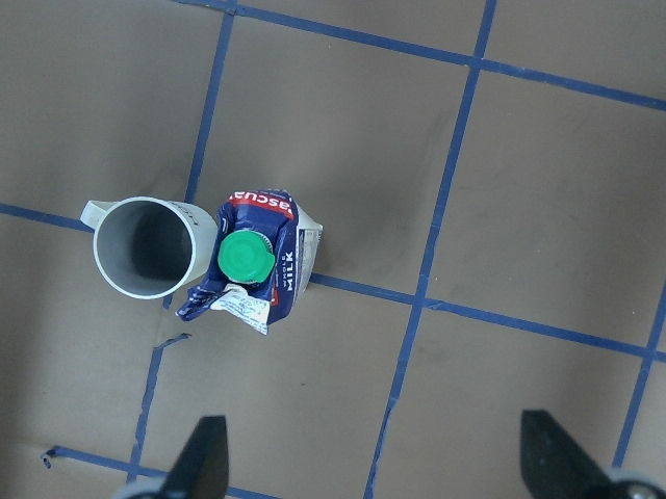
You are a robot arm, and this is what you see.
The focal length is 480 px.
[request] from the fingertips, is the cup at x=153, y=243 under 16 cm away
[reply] No
